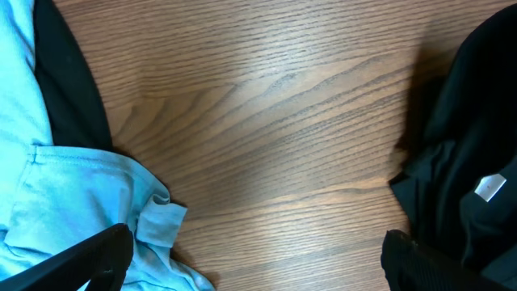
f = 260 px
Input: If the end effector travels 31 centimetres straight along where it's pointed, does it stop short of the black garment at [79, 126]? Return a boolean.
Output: False
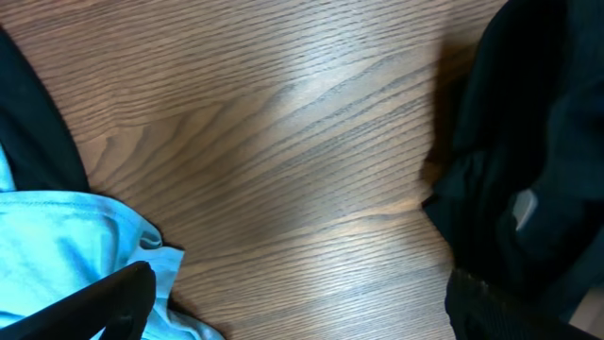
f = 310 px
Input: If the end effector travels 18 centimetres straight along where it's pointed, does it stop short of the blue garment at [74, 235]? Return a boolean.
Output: False
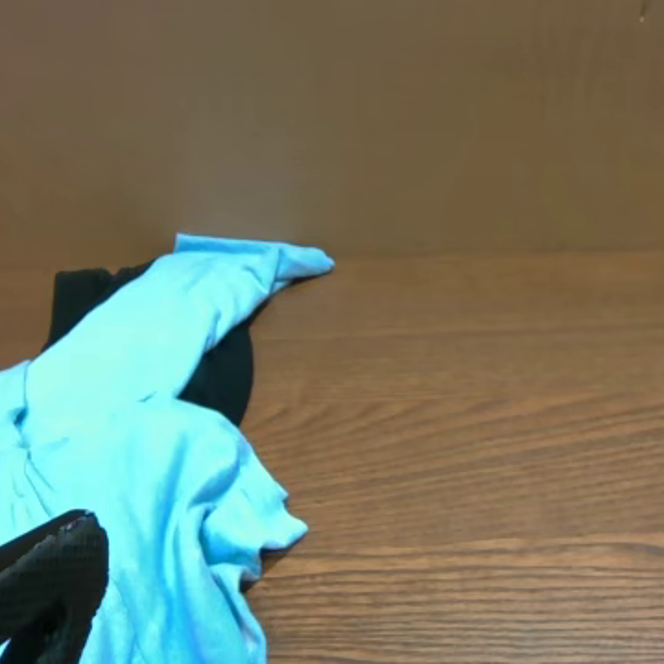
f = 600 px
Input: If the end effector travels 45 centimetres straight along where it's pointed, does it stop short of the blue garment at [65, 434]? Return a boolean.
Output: False
